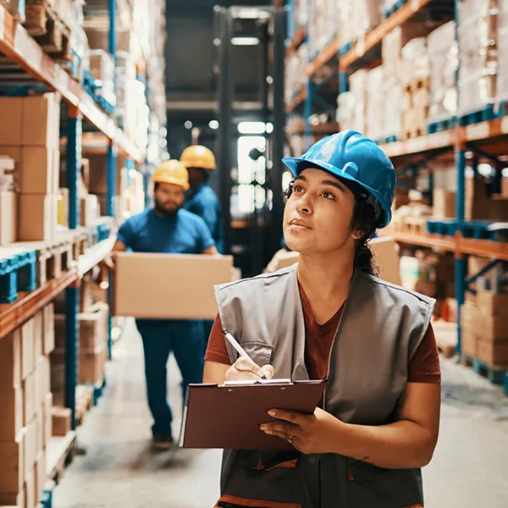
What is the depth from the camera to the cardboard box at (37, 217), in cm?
356.1
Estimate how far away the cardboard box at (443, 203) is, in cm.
766.4
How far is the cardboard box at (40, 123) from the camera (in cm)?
356.2
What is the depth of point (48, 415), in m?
3.828
